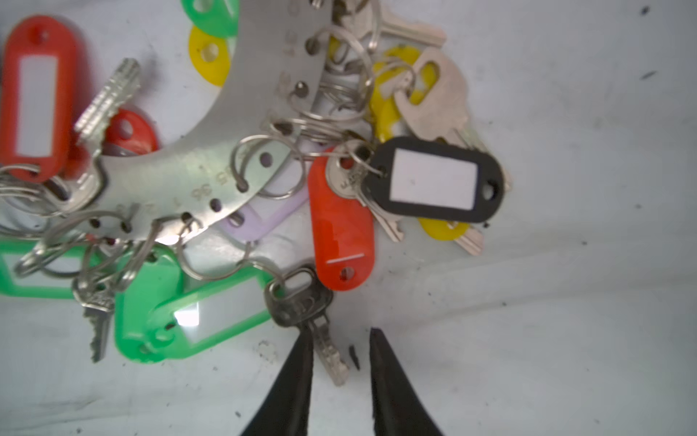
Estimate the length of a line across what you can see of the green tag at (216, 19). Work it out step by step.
Physical span: about 1.4 cm
Edge pixels: (190, 19), (238, 19)
Span in the image = 238 - 190 = 48 px
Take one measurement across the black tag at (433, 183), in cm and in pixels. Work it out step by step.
Physical span: about 2.2 cm
Edge pixels: (427, 217), (441, 143)
Span in the image = sqrt((441 - 427)^2 + (217 - 143)^2) = 75 px
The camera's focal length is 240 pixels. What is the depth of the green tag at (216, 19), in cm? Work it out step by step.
Distance from the camera = focal length * physical span / span in the image = 240 * 1.4 / 48 = 7.0 cm
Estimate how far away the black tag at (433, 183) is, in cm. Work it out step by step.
Distance from the camera = focal length * physical span / span in the image = 240 * 2.2 / 75 = 7.0 cm
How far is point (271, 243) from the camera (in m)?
0.09
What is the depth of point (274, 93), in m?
0.08
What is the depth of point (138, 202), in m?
0.09
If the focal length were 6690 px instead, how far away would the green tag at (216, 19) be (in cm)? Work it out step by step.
Distance from the camera = focal length * physical span / span in the image = 6690 * 1.4 / 48 = 195.1 cm
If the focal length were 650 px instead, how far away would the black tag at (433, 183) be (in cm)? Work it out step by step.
Distance from the camera = focal length * physical span / span in the image = 650 * 2.2 / 75 = 19.1 cm
